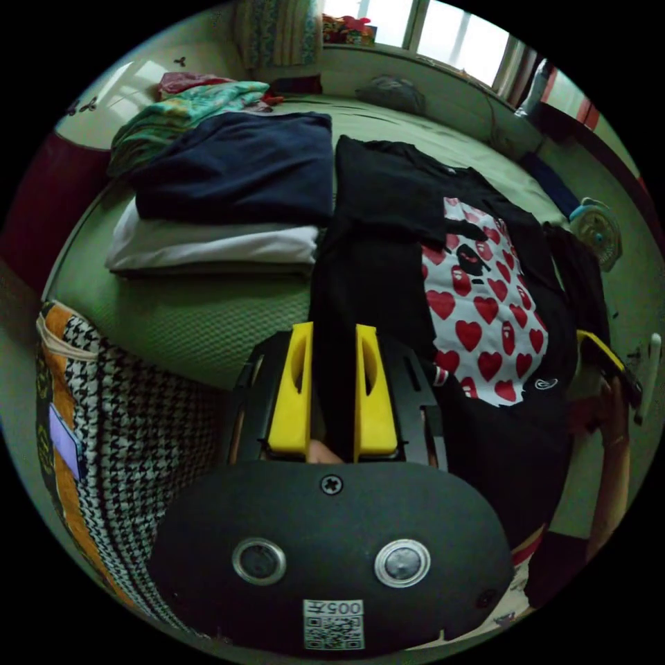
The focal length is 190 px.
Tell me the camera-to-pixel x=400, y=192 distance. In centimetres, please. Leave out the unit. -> 30.5
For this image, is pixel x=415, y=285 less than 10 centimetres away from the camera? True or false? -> False.
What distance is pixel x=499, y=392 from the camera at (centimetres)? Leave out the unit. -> 24.3
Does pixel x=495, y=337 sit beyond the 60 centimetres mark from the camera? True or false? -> False.
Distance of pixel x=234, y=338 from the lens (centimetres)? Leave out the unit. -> 23.5
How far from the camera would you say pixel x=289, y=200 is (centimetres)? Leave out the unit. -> 22.2
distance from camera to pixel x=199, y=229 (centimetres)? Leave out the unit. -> 20.9
